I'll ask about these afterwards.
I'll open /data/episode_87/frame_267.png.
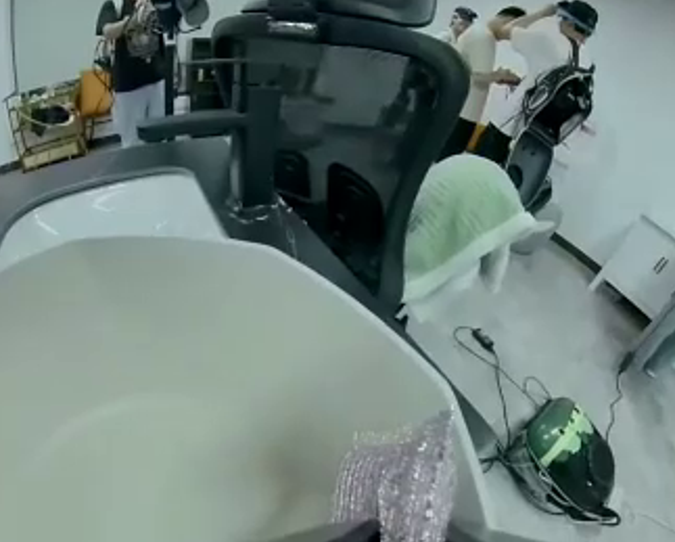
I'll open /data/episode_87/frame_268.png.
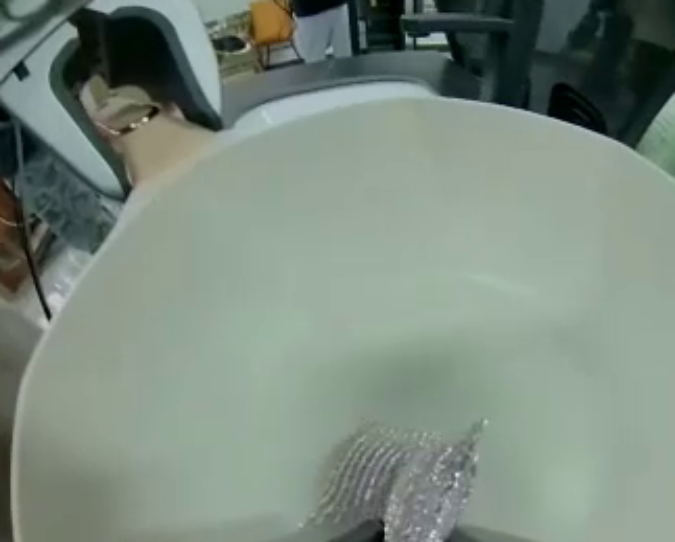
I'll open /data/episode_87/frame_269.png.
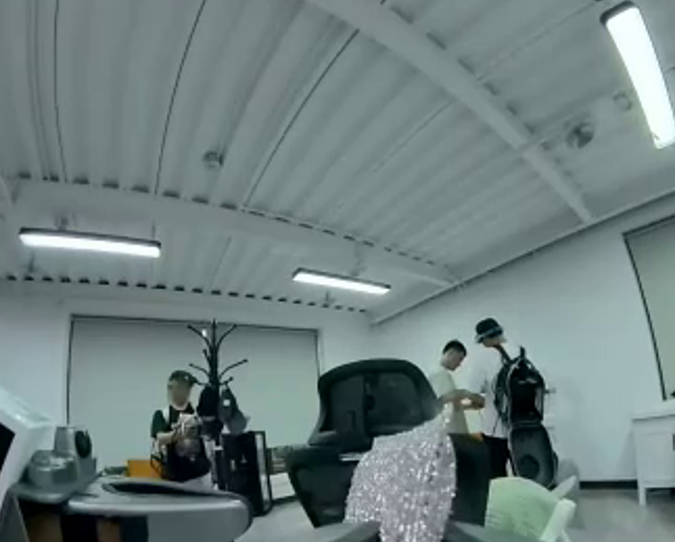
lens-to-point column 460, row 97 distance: 1711 millimeters
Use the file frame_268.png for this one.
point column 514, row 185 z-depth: 163 millimeters
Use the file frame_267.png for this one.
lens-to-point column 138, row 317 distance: 186 millimeters
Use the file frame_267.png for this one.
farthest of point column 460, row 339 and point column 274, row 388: point column 460, row 339
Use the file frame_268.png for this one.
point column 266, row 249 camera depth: 179 millimeters
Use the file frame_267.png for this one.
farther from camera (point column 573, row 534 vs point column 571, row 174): point column 571, row 174
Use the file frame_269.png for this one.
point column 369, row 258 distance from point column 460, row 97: 1961 millimeters
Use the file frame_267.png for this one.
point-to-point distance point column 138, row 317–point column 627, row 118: 3350 millimeters
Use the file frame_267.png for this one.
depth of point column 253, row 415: 163 millimeters
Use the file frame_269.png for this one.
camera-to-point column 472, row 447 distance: 508 millimeters
